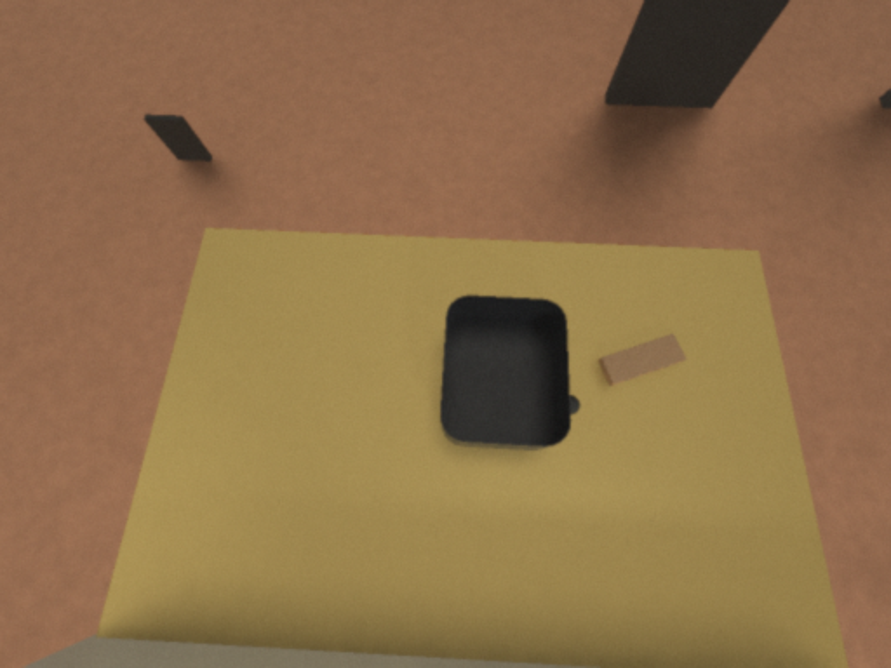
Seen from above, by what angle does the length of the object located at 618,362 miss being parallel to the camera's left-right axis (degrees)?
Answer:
18
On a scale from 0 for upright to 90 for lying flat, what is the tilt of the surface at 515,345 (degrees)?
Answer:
90
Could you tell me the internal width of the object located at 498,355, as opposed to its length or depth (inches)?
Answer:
9
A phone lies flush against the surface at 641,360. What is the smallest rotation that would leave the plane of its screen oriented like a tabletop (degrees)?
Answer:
0
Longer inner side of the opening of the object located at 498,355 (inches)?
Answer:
11
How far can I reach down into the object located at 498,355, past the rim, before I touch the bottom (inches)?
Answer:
5
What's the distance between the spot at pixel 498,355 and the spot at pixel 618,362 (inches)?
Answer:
10
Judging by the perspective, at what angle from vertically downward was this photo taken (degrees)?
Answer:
19
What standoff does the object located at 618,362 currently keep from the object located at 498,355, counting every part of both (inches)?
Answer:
4
